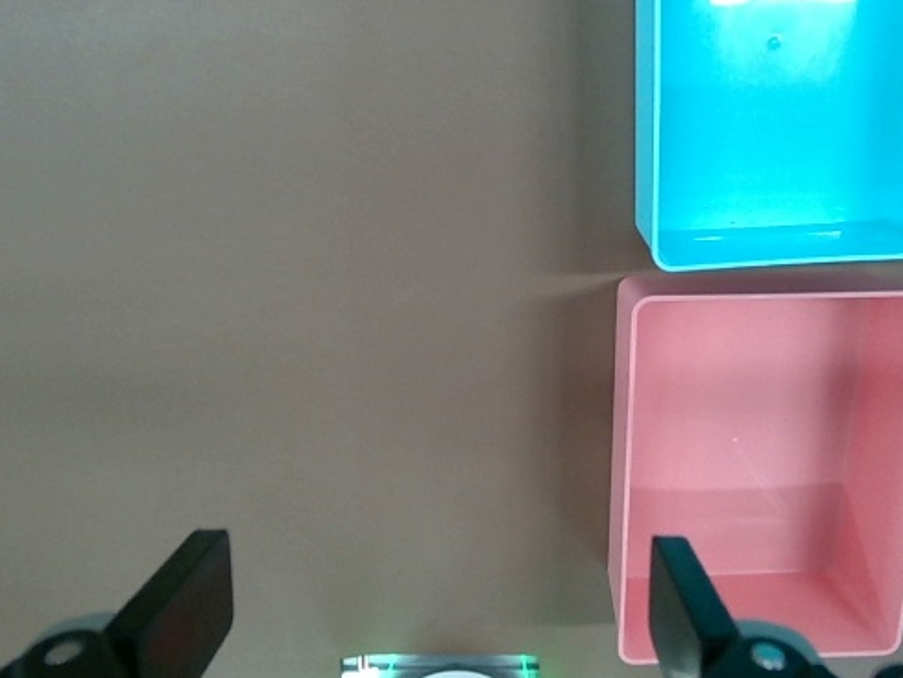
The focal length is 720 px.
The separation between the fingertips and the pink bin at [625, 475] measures 16.5 in.
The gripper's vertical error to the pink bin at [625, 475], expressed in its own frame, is 5.1 in down.
